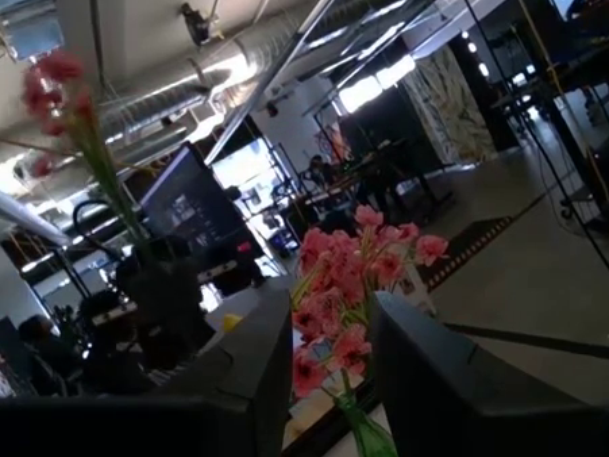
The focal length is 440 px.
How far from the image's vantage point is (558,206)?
11.121 feet

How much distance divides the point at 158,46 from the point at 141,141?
1281mm

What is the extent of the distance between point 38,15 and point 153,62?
2211 mm

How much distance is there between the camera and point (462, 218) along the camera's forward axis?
168.73 inches

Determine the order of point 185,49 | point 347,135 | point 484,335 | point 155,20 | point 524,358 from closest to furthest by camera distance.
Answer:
point 524,358, point 484,335, point 155,20, point 185,49, point 347,135

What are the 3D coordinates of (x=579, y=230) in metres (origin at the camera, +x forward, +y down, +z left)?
(2.874, 0.013, -1.780)

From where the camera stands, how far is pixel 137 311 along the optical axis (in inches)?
18.70

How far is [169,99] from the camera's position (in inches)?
192.63

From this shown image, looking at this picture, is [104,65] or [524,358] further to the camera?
[104,65]

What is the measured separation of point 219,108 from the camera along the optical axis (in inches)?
218.12

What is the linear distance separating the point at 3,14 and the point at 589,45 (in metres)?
3.214

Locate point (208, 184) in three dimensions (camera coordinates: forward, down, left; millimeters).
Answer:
(1159, -116, 255)

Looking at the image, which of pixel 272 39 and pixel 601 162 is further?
pixel 272 39

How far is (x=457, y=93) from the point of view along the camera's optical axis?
565.2 cm

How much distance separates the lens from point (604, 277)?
2.270m

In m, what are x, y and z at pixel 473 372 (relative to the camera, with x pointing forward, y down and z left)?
(0.066, 0.021, -0.025)

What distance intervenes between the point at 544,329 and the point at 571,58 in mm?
1499

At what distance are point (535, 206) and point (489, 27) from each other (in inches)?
62.19

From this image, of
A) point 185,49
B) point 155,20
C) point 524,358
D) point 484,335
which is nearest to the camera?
point 524,358

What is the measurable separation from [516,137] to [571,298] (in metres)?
3.663

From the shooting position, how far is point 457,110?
223.59 inches

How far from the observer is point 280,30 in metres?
5.080

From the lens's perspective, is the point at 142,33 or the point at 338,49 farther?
the point at 338,49
